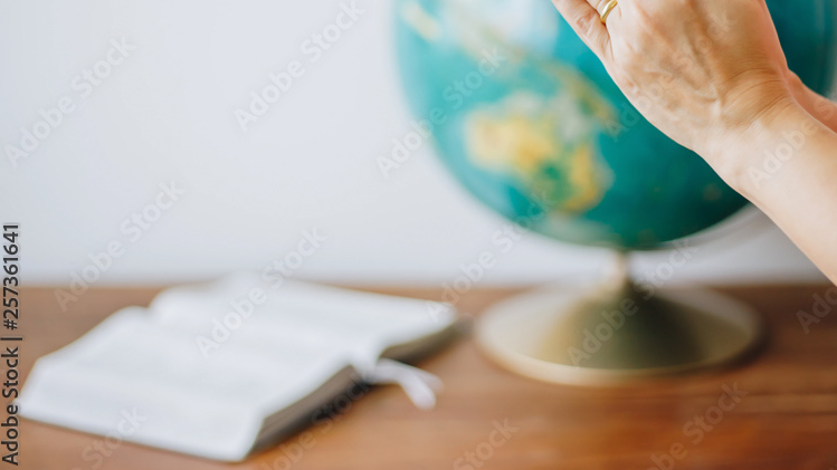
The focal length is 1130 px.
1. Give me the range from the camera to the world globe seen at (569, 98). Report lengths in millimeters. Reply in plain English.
683 millimetres, roughly.
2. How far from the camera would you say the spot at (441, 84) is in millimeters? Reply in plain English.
It's roughly 715 millimetres from the lens.
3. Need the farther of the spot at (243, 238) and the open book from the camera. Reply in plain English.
the spot at (243, 238)
